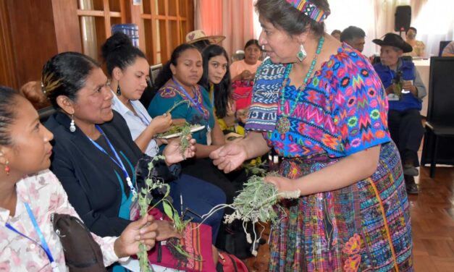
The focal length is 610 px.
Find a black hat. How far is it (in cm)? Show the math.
Location: (394, 42)
Edges: (372, 40), (412, 47)
Size in pixels = √((412 - 372)² + (47 - 40)²) = 41 px
Physical size ≈ 29.6 cm
Depth = focal length · physical size / size in pixels = 610 · 29.6 / 41 = 440.4 cm
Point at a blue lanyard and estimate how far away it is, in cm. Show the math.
Location: (113, 159)
Edges: (95, 125), (136, 193)
Size in pixels = √((136 - 95)² + (193 - 125)²) = 79 px
Physical size ≈ 34.5 cm
Depth = focal length · physical size / size in pixels = 610 · 34.5 / 79 = 266.4 cm
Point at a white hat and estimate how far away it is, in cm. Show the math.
Location: (203, 36)
Edges: (186, 35), (224, 38)
Size in pixels = √((224 - 186)² + (38 - 35)²) = 38 px
Physical size ≈ 30.3 cm
Depth = focal length · physical size / size in pixels = 610 · 30.3 / 38 = 486.4 cm
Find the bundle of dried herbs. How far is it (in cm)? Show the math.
Location: (255, 205)
Edges: (203, 218), (298, 190)
Size in pixels = √((298 - 203)² + (218 - 190)²) = 99 px
Physical size ≈ 36.4 cm
Depth = focal length · physical size / size in pixels = 610 · 36.4 / 99 = 224.3 cm
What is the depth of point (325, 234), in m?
2.366
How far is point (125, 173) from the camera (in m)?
2.663
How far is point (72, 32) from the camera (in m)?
3.823
